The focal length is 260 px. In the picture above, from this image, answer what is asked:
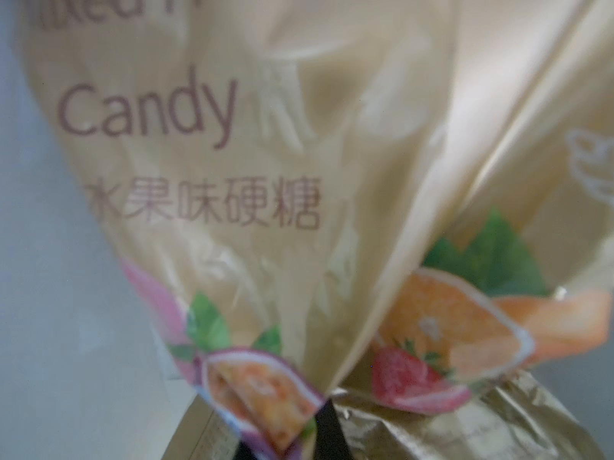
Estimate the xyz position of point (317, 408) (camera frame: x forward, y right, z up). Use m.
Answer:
(0.073, 0.003, -0.048)

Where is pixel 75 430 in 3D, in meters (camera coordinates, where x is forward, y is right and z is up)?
(0.150, -0.147, -0.119)

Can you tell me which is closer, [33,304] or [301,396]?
[301,396]

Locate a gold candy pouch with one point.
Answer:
[245,160]

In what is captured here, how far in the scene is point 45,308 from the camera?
128 mm

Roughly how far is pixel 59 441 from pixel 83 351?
72mm

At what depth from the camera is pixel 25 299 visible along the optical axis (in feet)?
0.411

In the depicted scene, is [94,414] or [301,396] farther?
[94,414]

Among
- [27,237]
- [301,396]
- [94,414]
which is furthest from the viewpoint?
[94,414]

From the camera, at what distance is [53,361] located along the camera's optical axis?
0.448 ft

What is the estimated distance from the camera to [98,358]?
13.8 centimetres

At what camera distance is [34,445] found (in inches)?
5.95

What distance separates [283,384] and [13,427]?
20.8 centimetres

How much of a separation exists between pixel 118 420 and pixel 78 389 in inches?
1.19

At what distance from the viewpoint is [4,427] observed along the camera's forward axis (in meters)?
0.146

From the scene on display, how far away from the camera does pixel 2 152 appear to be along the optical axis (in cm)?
10.6

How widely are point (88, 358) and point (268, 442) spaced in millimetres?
141

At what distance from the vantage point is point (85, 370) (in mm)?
140
